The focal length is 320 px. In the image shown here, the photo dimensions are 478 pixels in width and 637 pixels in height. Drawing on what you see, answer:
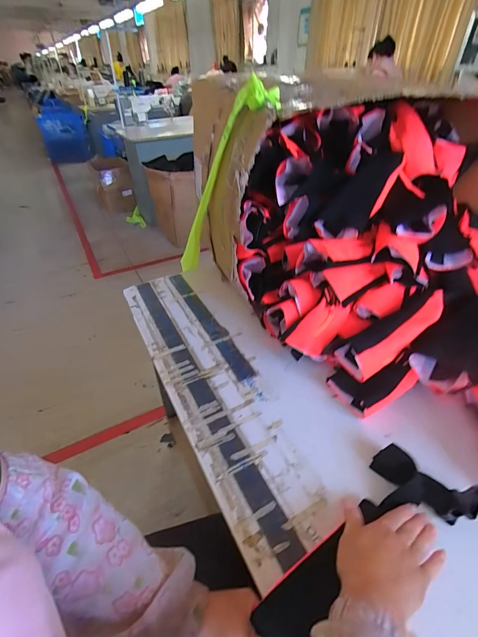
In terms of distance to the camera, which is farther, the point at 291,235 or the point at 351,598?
the point at 291,235

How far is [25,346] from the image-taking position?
6.077 feet

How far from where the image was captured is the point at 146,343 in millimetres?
718

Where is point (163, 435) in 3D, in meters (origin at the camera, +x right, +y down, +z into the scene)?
(-0.314, 0.485, 1.340)

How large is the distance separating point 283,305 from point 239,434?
25.7 cm

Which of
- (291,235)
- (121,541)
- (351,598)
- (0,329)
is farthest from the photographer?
(0,329)

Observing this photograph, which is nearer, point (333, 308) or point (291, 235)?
point (333, 308)

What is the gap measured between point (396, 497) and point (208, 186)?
65.0 centimetres

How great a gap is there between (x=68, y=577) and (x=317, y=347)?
1.512 feet

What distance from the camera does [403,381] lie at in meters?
0.540

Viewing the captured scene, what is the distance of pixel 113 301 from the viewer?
210.4 centimetres

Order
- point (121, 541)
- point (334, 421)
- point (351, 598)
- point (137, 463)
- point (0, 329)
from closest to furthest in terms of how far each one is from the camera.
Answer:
point (351, 598)
point (121, 541)
point (334, 421)
point (137, 463)
point (0, 329)

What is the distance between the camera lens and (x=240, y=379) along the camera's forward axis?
63.4 centimetres

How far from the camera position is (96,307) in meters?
2.086

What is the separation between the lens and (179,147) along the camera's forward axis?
247.7cm

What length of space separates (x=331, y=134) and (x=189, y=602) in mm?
776

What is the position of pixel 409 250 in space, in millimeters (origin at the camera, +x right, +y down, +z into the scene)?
(321, -128, 606)

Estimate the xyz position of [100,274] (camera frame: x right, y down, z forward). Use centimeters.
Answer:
(-99.9, -32.1, 233.1)

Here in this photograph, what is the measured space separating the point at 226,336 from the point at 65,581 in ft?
1.587

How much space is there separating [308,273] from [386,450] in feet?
1.153

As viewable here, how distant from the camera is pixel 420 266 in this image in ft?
1.998

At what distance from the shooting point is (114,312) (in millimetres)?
2071

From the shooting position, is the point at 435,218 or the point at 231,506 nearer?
the point at 231,506
